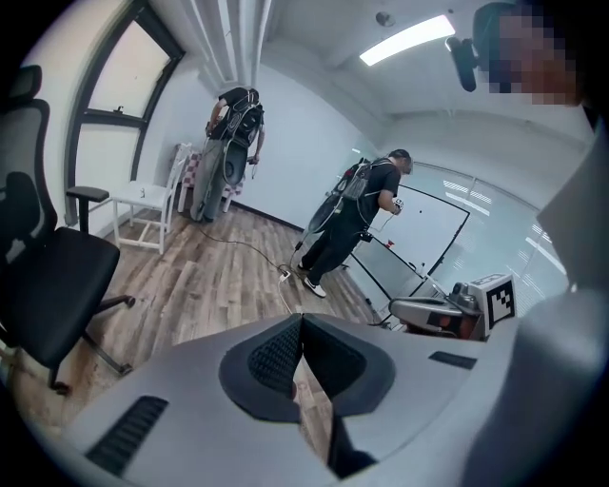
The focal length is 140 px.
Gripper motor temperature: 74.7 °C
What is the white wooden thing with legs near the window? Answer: It is a white chair.
For this image, determine the depth of point (338,136). Measure in m. Answer: Approx. 2.29 meters.
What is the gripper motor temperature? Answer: The gripper motor temperature is 74.7 °C.
Camera-to-wooden floor located at (200,284) range? Measure in m. Answer: Approx. 0.93 meters.
Compute the norm of the vector from the wooden floor located at (200,284) to point (338,136). Measure in m. Answer: Approx. 3.08 meters.
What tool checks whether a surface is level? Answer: A spirit level
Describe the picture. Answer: A fisheye view past a gripper's jaws shows two people wearing backpack-like gear in a white room with a wooden floor, chairs and a whiteboard, with part of another person's blurred face at the top right.
